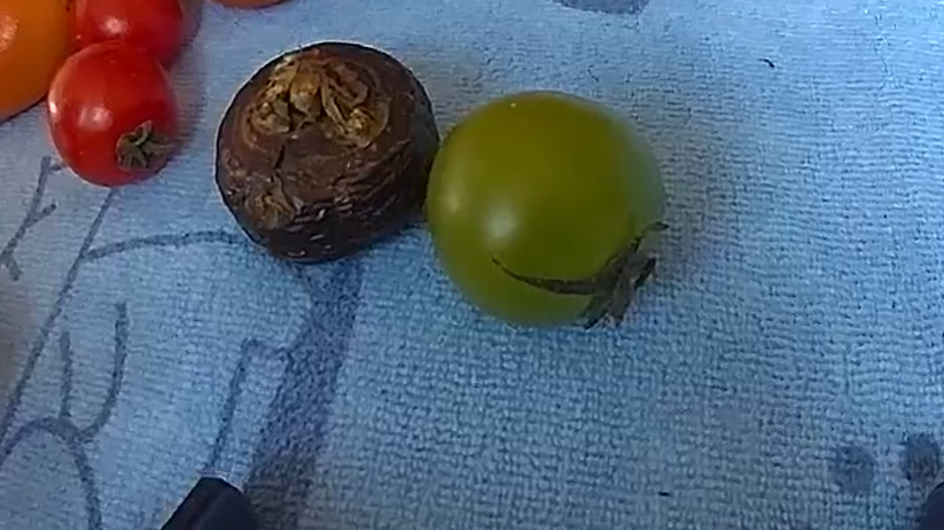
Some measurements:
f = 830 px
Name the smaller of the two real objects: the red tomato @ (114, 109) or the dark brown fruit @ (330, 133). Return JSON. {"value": "red tomato"}
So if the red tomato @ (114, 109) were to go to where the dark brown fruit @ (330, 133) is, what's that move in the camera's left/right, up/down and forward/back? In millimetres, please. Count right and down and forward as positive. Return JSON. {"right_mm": 46, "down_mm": 7, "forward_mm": -6}
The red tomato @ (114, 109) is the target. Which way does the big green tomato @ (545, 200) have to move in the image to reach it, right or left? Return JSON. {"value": "left"}
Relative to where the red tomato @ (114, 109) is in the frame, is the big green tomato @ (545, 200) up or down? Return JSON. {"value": "down"}
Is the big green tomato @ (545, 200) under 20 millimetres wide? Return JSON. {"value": false}
